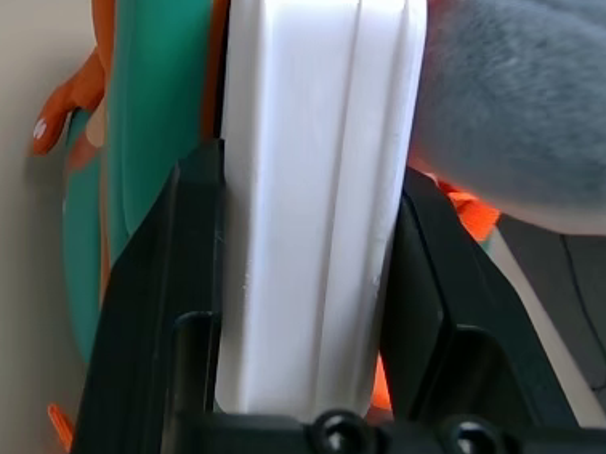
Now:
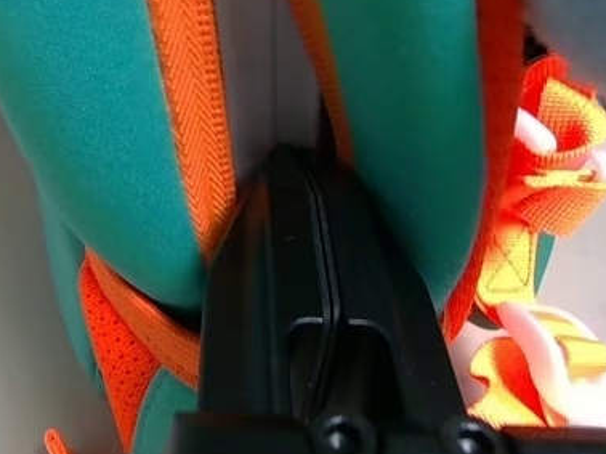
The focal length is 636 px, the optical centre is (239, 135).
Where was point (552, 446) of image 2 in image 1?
on the gripper
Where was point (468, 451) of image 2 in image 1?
on the gripper
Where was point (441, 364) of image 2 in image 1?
on the gripper
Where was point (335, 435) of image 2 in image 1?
on the gripper
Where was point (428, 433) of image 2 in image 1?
on the gripper
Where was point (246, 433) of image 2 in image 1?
on the gripper
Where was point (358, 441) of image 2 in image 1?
on the gripper
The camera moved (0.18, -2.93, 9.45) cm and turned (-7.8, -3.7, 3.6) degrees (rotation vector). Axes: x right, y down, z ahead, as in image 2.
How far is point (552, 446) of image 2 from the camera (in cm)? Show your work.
Match in image 1: it moves with the camera, so can't triangulate
Depth ~ 6.2 cm
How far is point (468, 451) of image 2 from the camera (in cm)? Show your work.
Match in image 1: it moves with the camera, so can't triangulate
Depth ~ 6.1 cm
